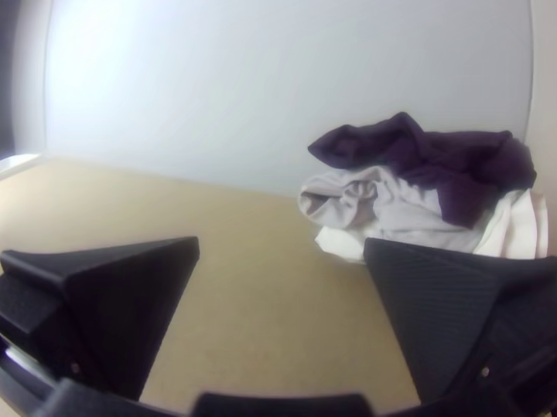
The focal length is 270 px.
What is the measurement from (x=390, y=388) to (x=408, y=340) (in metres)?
0.178

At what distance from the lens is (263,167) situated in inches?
27.05

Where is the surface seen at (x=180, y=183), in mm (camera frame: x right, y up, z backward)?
(-235, 56, -607)

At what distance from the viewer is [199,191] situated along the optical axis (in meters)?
0.574

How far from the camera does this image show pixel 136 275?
0.067 metres

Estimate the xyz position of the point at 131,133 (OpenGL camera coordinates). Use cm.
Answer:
(-45.5, 21.8, -70.8)

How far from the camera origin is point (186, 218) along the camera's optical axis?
0.455 m

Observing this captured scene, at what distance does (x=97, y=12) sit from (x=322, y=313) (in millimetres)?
997

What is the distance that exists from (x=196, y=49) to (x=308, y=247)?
1.838 ft

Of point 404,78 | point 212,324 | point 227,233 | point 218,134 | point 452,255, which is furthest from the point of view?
point 218,134

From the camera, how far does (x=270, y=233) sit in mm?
436

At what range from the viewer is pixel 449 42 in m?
0.451

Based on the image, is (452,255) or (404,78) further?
(404,78)

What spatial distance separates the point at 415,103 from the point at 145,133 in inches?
29.57

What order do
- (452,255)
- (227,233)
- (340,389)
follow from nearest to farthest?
(452,255)
(340,389)
(227,233)

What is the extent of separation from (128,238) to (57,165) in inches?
23.11

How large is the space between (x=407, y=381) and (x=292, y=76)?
61.9 centimetres

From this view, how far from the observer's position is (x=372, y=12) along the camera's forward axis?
0.466 meters

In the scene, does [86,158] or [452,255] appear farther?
[86,158]

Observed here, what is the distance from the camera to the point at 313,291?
0.314m

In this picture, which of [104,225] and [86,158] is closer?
[104,225]

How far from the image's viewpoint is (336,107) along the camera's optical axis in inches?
23.02

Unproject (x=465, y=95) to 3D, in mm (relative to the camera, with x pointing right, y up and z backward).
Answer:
(470, 269, -499)
